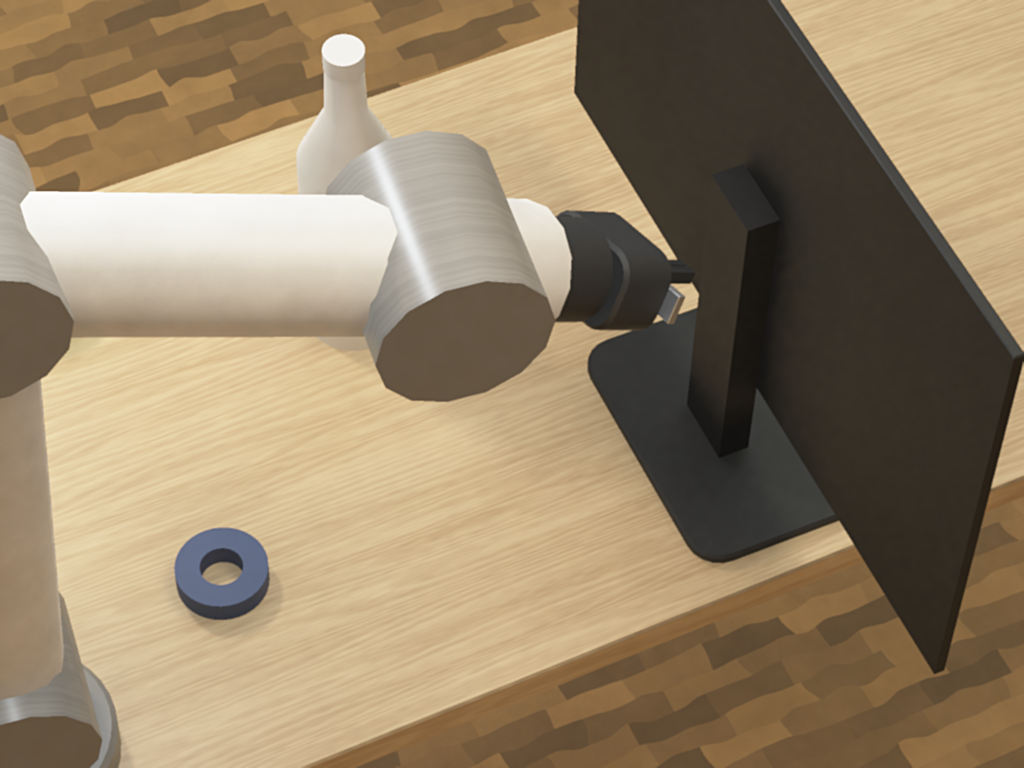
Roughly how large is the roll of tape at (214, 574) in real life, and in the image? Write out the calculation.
Physical size ≈ 6.8 cm
Edges: (175, 579), (268, 568)
Apparent size = √((268 - 175)² + (579 - 568)²) = 94 px
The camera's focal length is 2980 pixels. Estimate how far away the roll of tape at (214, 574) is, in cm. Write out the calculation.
Distance from the camera = focal length · physical size / apparent size = 2980 · 6.8 / 94 = 215.6 cm
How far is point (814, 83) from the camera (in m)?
1.907
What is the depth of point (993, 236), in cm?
239.5
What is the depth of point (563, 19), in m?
3.502
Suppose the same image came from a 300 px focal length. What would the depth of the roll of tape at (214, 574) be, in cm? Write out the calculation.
Distance from the camera = focal length · physical size / apparent size = 300 · 6.8 / 94 = 21.7 cm
